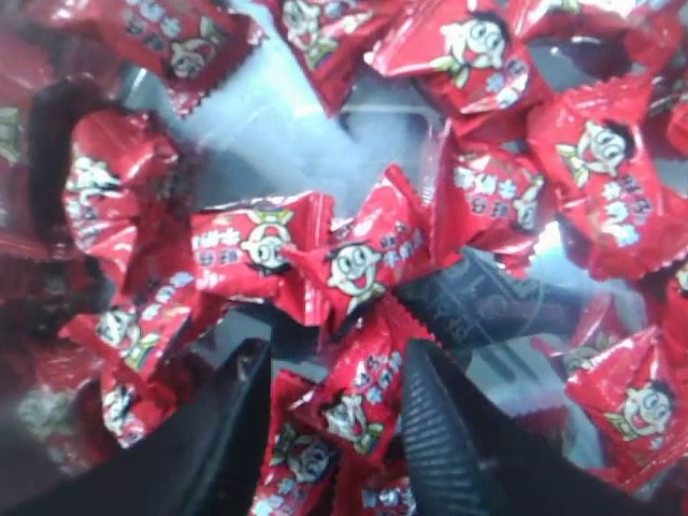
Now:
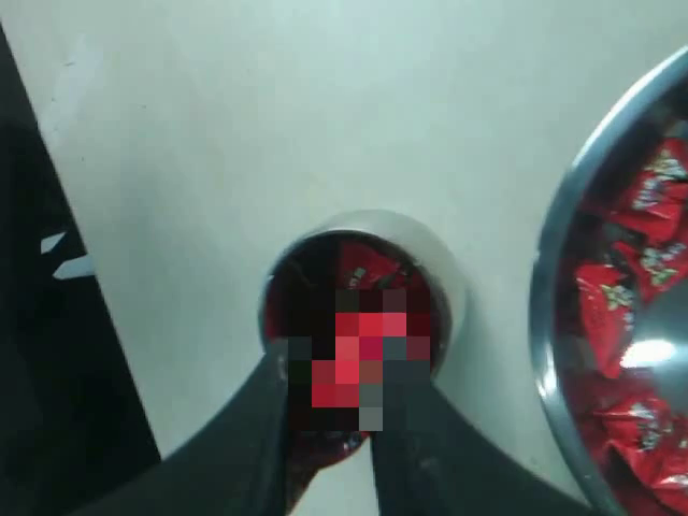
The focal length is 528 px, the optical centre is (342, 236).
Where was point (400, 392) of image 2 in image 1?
on the gripper
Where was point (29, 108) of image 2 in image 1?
out of view
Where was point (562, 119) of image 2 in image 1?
out of view
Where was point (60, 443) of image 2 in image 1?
out of view
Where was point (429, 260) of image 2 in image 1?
out of view
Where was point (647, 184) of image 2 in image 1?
[70, 210]
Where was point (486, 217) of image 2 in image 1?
out of view
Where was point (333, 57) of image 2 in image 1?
out of view
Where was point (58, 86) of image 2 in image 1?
out of view
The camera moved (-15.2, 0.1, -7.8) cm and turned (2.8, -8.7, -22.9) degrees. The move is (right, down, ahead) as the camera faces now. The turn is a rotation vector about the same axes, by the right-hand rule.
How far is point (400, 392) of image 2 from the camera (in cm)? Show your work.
Match in image 1: it moves with the camera, so can't triangulate
Depth by eye ≈ 8.8 cm
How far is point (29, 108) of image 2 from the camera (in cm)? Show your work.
Match in image 1: out of view, so can't triangulate
Depth by eye ≈ 30.7 cm
